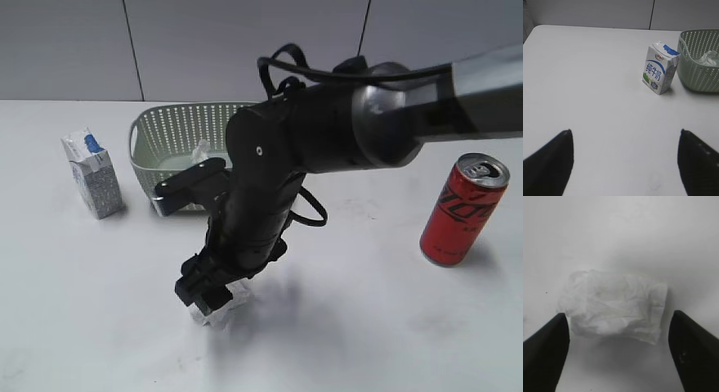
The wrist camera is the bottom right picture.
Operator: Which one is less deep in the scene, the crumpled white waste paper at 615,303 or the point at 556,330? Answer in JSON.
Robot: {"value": "point at 556,330"}
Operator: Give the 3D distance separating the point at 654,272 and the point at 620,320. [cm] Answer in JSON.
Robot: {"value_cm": 4.1}
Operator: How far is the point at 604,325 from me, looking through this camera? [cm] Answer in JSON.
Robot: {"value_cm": 12.9}
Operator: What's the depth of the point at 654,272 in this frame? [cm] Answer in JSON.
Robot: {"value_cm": 14.1}
